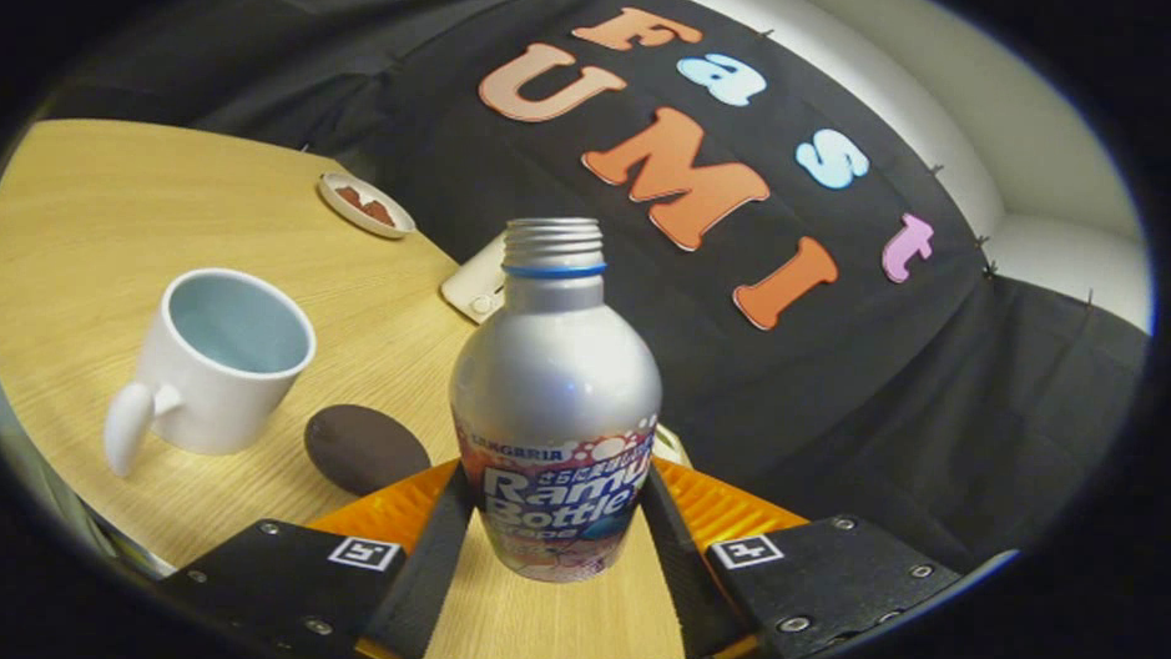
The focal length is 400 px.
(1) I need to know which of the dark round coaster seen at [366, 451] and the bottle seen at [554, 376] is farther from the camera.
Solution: In this photo, of the dark round coaster seen at [366, 451] and the bottle seen at [554, 376], the more distant one is the dark round coaster.
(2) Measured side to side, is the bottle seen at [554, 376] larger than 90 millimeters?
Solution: Nope.
